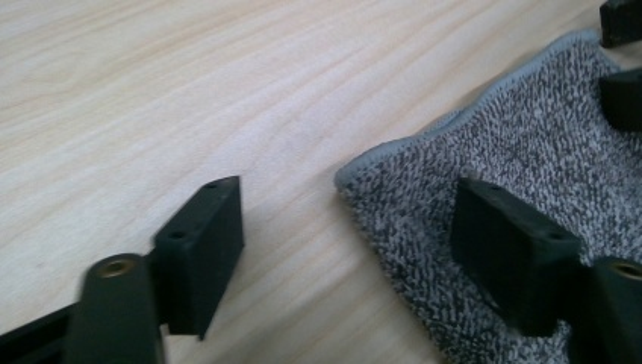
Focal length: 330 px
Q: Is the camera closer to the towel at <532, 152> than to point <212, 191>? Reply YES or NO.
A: NO.
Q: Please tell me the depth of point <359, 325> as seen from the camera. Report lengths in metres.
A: About 0.102 m.
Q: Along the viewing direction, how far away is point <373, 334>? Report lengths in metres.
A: About 0.101 m.
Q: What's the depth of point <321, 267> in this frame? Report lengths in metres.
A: About 0.107 m.
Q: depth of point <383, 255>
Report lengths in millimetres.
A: About 103 mm.
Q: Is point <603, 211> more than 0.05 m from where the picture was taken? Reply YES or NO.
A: YES.
